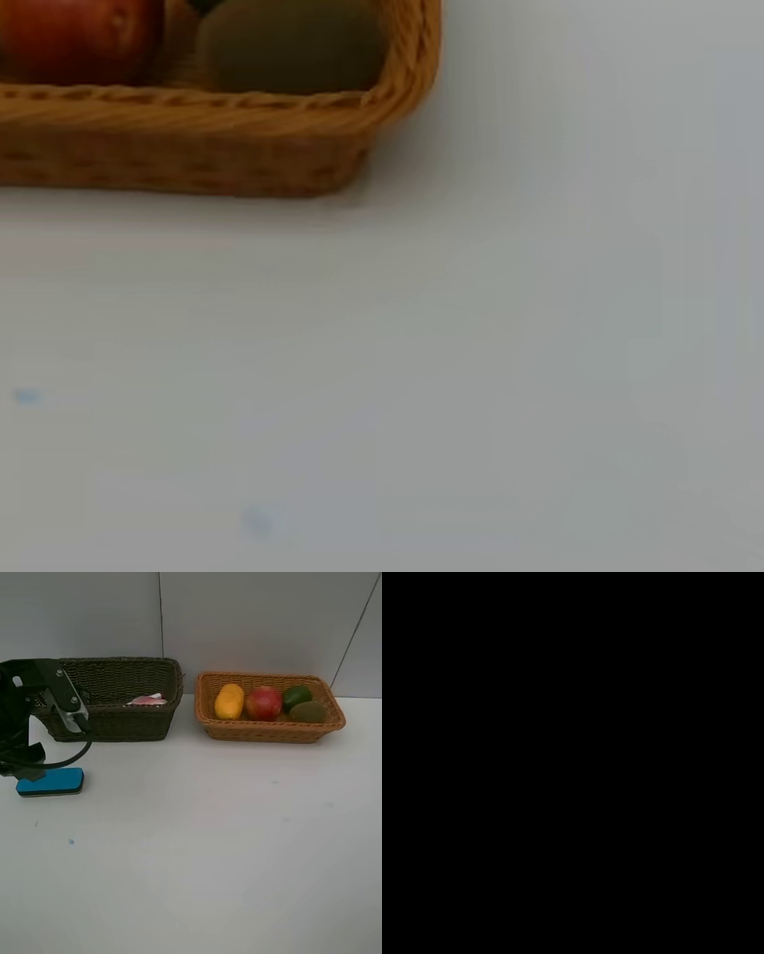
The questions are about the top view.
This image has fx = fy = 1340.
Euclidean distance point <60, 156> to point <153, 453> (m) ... 0.137
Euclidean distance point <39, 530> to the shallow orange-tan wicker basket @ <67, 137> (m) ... 0.157
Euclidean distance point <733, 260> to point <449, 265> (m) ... 0.112
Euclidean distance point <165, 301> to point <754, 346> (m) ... 0.221
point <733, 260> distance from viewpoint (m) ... 0.530
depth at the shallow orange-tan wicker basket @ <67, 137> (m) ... 0.514
